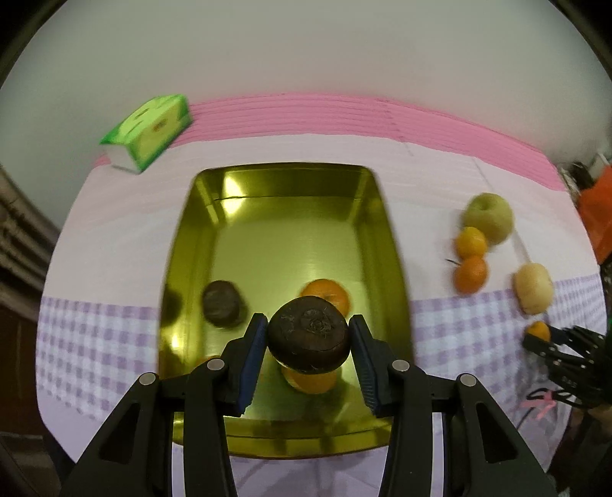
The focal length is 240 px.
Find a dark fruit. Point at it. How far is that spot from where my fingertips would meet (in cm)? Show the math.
Where the fingertips would meet: pixel (307, 320), depth ≈ 13.1 cm
Dark fruit: pixel (308, 339), depth ≈ 9.3 cm
Ahead = object depth - fingertip depth = 9.3 - 13.1 = -3.8 cm
Right of the fingertips ≈ 0.1 cm
Down from the fingertips ≈ -0.2 cm
Distance = √(ahead² + right² + down²) = √((-3.8)² + 0.1² + (-0.2)²) = 3.8 cm
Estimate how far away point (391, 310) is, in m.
0.185
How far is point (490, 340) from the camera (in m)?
0.187
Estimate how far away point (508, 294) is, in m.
0.211
